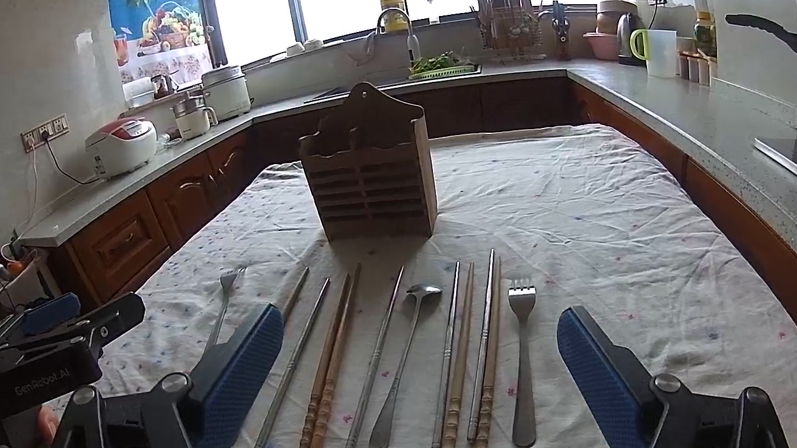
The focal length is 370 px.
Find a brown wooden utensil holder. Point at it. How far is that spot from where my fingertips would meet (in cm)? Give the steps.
Where the fingertips would meet: pixel (421, 306), depth ≈ 12.9 cm
Brown wooden utensil holder: pixel (372, 185), depth ≈ 42.7 cm
Ahead = object depth − fingertip depth = 42.7 − 12.9 = 29.8 cm
Right of the fingertips ≈ -5.5 cm
Down from the fingertips ≈ -6.1 cm
Total distance = √(ahead² + right² + down²) = √(29.8² + (-5.5)² + (-6.1)²) = 30.9 cm
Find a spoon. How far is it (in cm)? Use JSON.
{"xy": [405, 362], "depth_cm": 26.9}
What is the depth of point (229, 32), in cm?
215.6
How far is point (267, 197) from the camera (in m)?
0.68
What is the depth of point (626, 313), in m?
0.26
